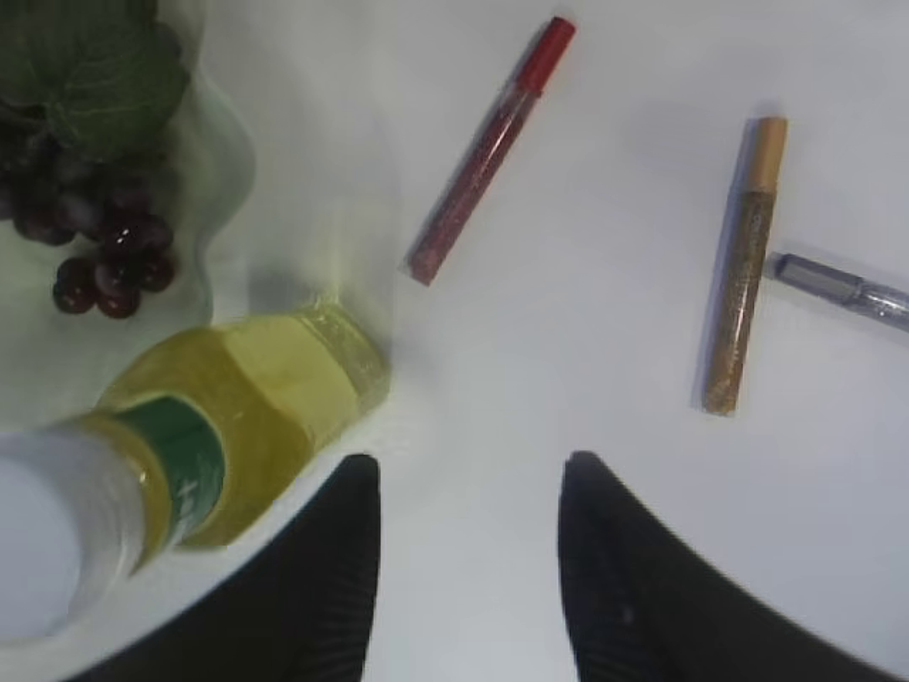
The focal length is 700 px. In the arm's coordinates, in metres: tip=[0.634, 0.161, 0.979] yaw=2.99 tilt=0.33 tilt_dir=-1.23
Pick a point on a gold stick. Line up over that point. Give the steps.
Gold stick: at (746, 270)
Going straight down, the gripper lands at: (534, 352)
Offset right in the image ≈ 0.090 m
Offset up in the image ≈ 0.039 m
Image right, in the arm's axes = (cos(yaw), sin(yaw)) = (cos(2.99), sin(2.99)) = (-0.989, 0.151)
Image up, in the arm's axes = (-sin(yaw), cos(yaw)) = (-0.151, -0.989)
Move = offset right · image right + offset up · image up = 0.090 · (-0.989, 0.151) + 0.039 · (-0.151, -0.989) = (-0.095, -0.025) m
Target = tip + move = (0.634, 0.161) + (-0.095, -0.025) = (0.539, 0.136) m
Length of the move = √((-0.095)² + (-0.025)²) = 0.098 m
Already lined up (within 0.02 m)? 0.098 ≥ 0.02, so no
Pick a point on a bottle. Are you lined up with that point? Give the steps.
Bottle: at (240, 426)
Going straight down, the gripper lands at: (534, 352)
Offset right in the image ≈ -0.076 m
Offset up in the image ≈ -0.007 m
Image right, in the arm's axes = (cos(yaw), sin(yaw)) = (cos(2.99), sin(2.99)) = (-0.989, 0.151)
Image up, in the arm's axes = (-sin(yaw), cos(yaw)) = (-0.151, -0.989)
Move = offset right · image right + offset up · image up = -0.076 · (-0.989, 0.151) + (-0.007) · (-0.151, -0.989) = (0.076, -0.005) m
Target = tip + move = (0.634, 0.161) + (0.076, -0.005) = (0.710, 0.156) m
Length of the move = √(0.076² + (-0.005)²) = 0.076 m
Lined up (within 0.02 m)? 0.076 ≥ 0.02, so no
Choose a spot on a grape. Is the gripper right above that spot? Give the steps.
Grape: at (110, 272)
Going straight down, the gripper lands at: (534, 352)
Offset right in the image ≈ -0.183 m
Offset up in the image ≈ 0.036 m
Image right, in the arm's axes = (cos(yaw), sin(yaw)) = (cos(2.99), sin(2.99)) = (-0.989, 0.151)
Image up, in the arm's axes = (-sin(yaw), cos(yaw)) = (-0.151, -0.989)
Move = offset right · image right + offset up · image up = -0.183 · (-0.989, 0.151) + 0.036 · (-0.151, -0.989) = (0.176, -0.063) m
Target = tip + move = (0.634, 0.161) + (0.176, -0.063) = (0.810, 0.098) m
Length of the move = √(0.176² + (-0.063)²) = 0.187 m
Lined up (within 0.02 m)? 0.187 ≥ 0.02, so no
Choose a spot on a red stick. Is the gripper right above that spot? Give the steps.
Red stick: at (489, 141)
Going straight down, the gripper lands at: (534, 352)
Offset right in the image ≈ -0.022 m
Offset up in the image ≈ 0.096 m
Image right, in the arm's axes = (cos(yaw), sin(yaw)) = (cos(2.99), sin(2.99)) = (-0.989, 0.151)
Image up, in the arm's axes = (-sin(yaw), cos(yaw)) = (-0.151, -0.989)
Move = offset right · image right + offset up · image up = -0.022 · (-0.989, 0.151) + 0.096 · (-0.151, -0.989) = (0.007, -0.098) m
Target = tip + move = (0.634, 0.161) + (0.007, -0.098) = (0.641, 0.063) m
Length of the move = √(0.007² + (-0.098)²) = 0.098 m
Lined up (within 0.02 m)? 0.098 ≥ 0.02, so no
